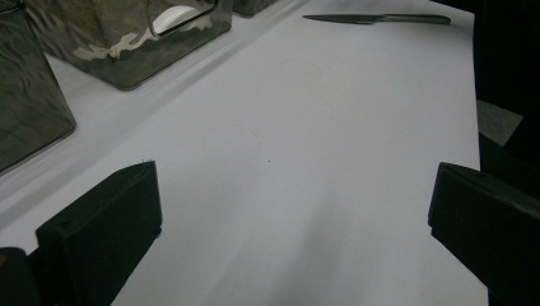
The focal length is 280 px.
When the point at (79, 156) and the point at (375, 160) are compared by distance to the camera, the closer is the point at (79, 156).
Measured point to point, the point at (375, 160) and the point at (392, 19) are 277 mm apart.
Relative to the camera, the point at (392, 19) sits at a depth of 378 mm.
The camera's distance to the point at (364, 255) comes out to 149 mm.
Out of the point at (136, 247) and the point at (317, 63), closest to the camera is the point at (136, 247).
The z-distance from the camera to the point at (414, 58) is 316 mm.
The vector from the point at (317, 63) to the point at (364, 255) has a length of 195 mm.
